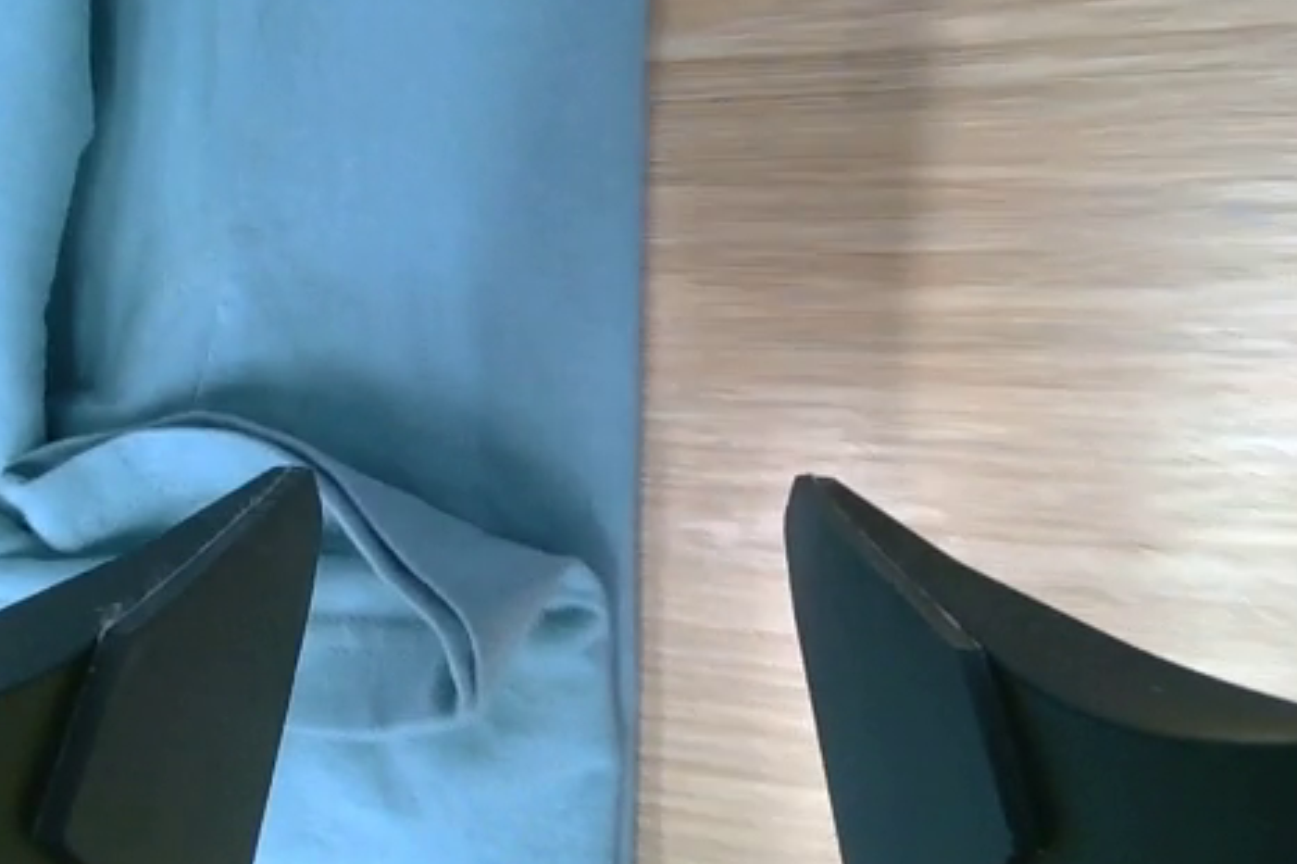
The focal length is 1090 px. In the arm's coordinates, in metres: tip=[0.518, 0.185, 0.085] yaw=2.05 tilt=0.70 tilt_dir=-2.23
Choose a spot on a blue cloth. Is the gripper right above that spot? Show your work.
Blue cloth: at (156, 56)
Spot straight below the gripper: (657, 384)
Error right in the picture: about -0.100 m
Error up in the picture: about 0.059 m
Picture right, in the arm's axes = (cos(yaw), sin(yaw)) = (cos(2.05), sin(2.05)) = (-0.461, 0.887)
Picture up, in the arm's axes = (-sin(yaw), cos(yaw)) = (-0.887, -0.461)
Move = error right * picture right + error up * picture up = -0.100 * (-0.461, 0.887) + 0.059 * (-0.887, -0.461) = (-0.006, -0.116) m
Goal = tip + move = (0.518, 0.185) + (-0.006, -0.116) = (0.512, 0.069) m
Length of the move = sqrt((-0.006)^2 + (-0.116)^2) = 0.116 m
Lined up (within 0.02 m)? 0.116 >= 0.02, so no
